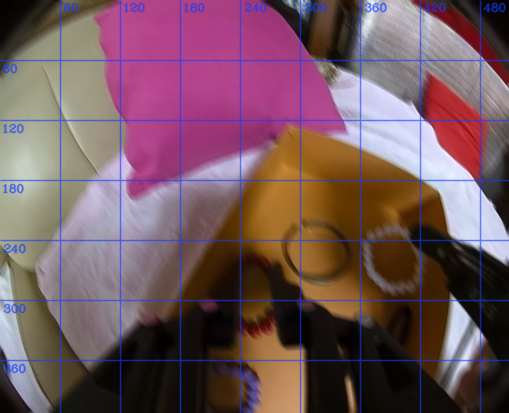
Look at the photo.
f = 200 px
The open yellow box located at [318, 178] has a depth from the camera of 229 millimeters.
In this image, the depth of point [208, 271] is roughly 129 millimeters.
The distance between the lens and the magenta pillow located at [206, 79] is 172 millimeters.
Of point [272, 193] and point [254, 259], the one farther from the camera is point [272, 193].
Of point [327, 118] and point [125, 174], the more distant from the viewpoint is point [327, 118].
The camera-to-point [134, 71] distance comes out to 140 millimeters.
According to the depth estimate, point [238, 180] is 231 millimeters from the camera.
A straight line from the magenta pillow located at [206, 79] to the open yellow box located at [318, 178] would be 177 millimeters long.
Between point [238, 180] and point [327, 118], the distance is 205 millimeters.
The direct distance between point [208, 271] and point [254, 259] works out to 51 millimeters.
